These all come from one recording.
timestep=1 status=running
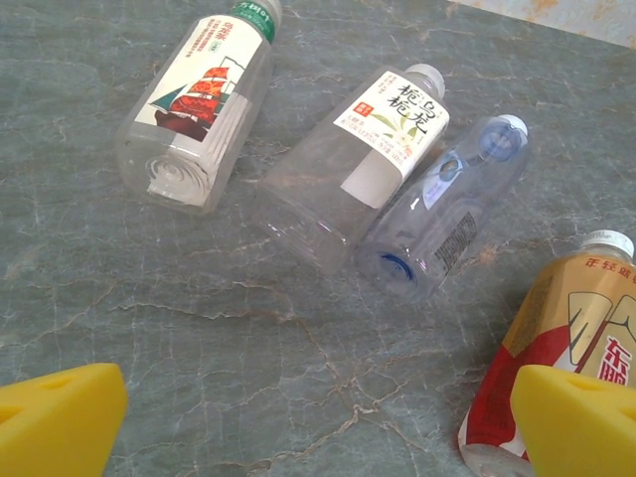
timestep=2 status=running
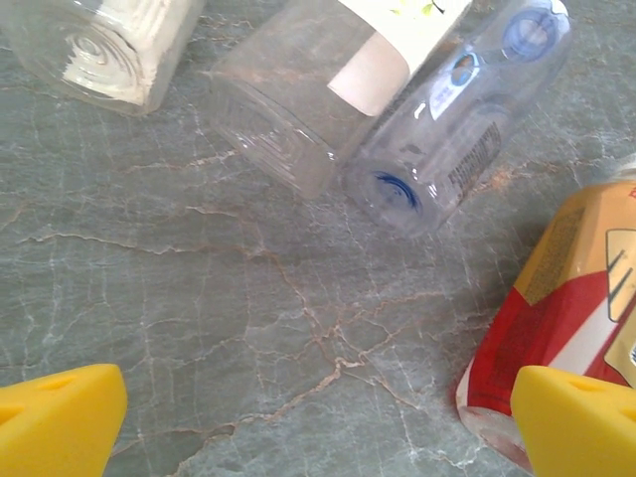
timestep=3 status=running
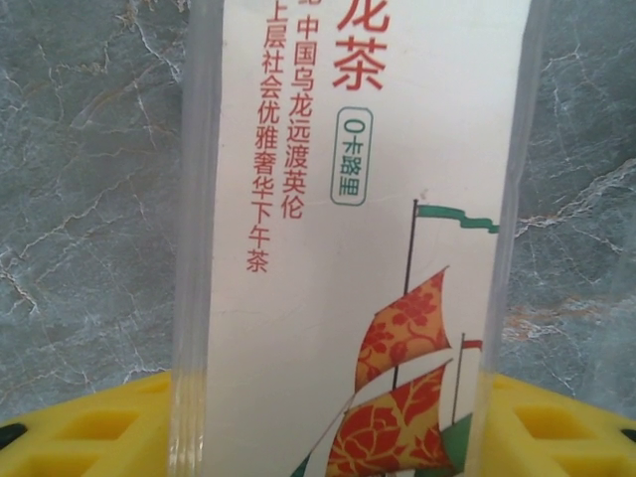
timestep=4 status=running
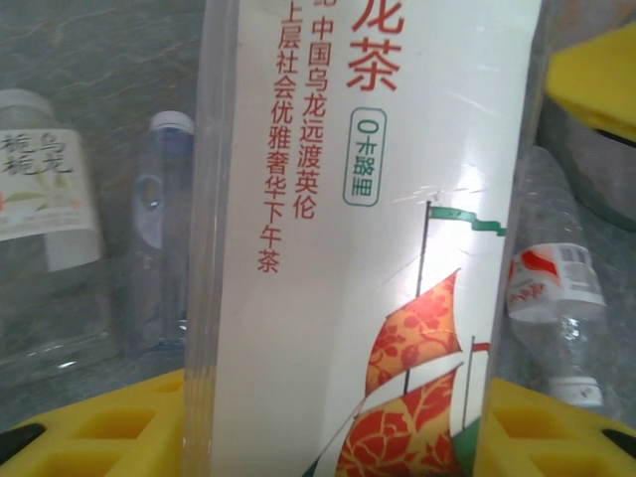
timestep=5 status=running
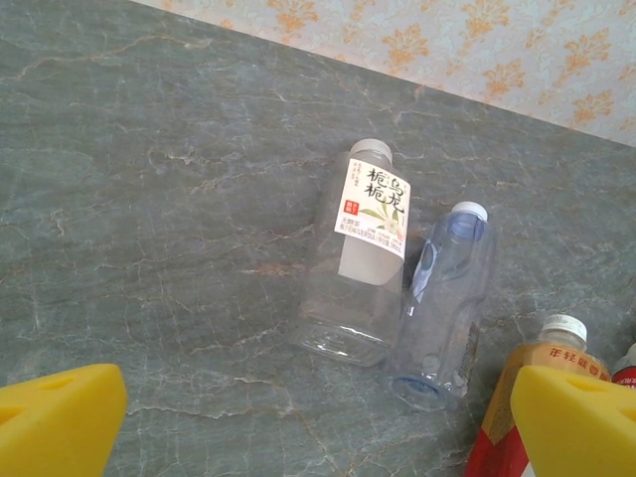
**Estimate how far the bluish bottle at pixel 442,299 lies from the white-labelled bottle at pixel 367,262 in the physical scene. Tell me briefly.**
Around 0.060 meters.

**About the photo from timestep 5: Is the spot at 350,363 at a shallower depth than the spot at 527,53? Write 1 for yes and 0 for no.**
1

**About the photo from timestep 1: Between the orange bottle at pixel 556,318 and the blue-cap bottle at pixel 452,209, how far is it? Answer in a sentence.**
It comes to 0.084 meters.

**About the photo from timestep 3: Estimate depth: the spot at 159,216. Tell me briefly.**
Maybe 0.119 meters.

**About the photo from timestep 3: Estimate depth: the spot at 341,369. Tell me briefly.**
Depth: 0.054 meters.

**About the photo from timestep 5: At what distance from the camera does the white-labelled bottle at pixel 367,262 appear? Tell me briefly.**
About 0.268 meters from the camera.

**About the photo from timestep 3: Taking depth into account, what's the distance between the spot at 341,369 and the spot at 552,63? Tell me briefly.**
roughly 0.108 meters

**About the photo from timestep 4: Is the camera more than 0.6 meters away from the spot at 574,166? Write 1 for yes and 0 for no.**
0

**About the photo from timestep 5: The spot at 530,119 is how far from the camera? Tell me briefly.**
About 0.543 meters from the camera.

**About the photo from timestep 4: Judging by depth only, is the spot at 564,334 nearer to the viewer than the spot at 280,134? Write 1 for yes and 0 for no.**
0

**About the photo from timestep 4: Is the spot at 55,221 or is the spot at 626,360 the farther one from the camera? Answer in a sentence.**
The spot at 626,360 is farther.

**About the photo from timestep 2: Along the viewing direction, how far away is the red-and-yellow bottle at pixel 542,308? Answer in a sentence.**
It's about 0.174 meters away.

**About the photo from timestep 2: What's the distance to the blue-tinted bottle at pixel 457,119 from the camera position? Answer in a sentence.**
That's 0.180 meters.

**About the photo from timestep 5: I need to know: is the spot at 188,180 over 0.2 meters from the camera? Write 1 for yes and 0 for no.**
1

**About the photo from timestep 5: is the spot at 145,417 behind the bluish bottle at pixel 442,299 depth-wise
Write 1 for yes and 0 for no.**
0

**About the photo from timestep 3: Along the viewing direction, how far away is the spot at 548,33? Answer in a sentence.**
The camera is 0.109 meters from the spot at 548,33.

